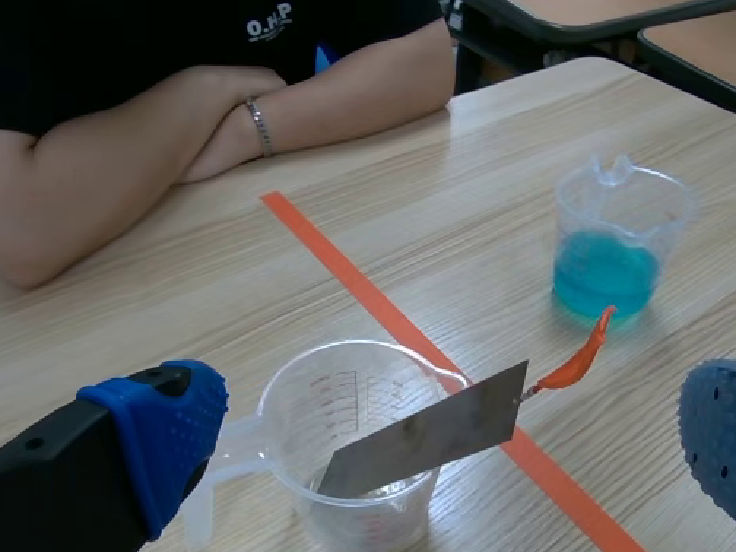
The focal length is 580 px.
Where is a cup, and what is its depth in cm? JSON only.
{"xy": [625, 213], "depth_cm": 44.4}
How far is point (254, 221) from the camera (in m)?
0.510
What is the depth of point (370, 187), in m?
0.551
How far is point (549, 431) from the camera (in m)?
0.370
